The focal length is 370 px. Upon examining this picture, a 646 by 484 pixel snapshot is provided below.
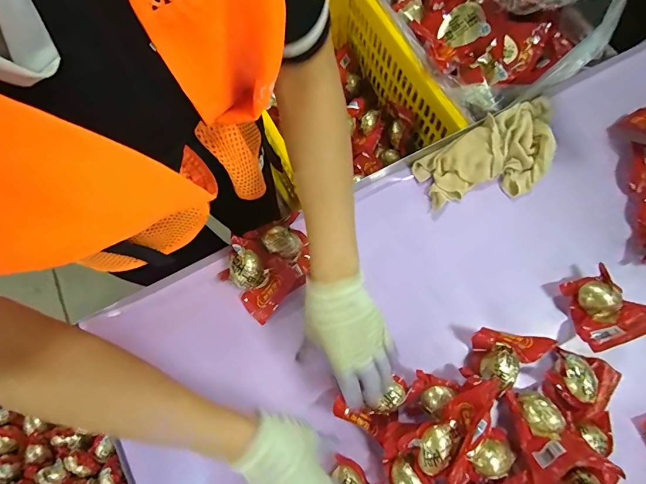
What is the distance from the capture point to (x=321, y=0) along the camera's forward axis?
28.7 cm

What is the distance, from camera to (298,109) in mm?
350

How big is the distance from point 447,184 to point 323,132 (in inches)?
11.58

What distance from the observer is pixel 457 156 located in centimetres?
56.7

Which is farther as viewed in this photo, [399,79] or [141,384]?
[399,79]

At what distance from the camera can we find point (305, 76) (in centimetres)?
33.4

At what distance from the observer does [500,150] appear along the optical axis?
569mm

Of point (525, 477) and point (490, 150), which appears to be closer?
point (525, 477)

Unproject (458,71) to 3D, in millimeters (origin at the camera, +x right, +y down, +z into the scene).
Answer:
(239, -301, 652)

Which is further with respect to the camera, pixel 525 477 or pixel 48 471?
pixel 48 471

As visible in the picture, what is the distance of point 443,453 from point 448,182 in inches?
14.64

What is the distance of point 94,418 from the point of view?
1.006ft

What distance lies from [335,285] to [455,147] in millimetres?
320

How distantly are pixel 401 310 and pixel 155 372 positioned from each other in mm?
391

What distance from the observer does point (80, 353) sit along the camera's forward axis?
0.321 metres

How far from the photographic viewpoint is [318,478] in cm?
36.6

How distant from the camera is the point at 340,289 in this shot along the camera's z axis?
384 mm

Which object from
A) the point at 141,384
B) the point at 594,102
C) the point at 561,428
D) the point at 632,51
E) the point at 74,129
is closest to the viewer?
the point at 74,129

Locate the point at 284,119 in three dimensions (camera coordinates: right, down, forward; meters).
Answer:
(-0.038, -0.122, 0.370)

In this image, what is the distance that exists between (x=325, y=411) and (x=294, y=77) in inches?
16.63

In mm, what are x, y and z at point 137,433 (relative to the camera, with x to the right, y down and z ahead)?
(-159, 164, 317)

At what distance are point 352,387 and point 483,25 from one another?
0.653 meters

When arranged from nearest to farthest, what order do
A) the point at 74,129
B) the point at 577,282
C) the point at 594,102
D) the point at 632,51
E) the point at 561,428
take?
the point at 74,129 < the point at 561,428 < the point at 577,282 < the point at 632,51 < the point at 594,102
